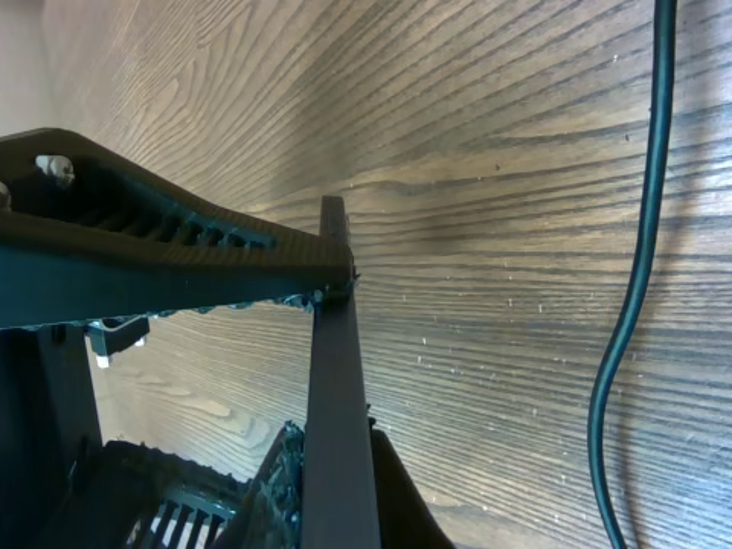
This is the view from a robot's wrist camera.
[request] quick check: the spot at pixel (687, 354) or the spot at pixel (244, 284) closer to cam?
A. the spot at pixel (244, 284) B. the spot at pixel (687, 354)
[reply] A
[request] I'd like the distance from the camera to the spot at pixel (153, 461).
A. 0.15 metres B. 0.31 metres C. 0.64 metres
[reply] A
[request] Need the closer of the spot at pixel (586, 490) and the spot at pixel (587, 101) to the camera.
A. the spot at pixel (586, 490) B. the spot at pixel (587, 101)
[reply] B
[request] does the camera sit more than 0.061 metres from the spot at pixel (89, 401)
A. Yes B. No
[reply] A
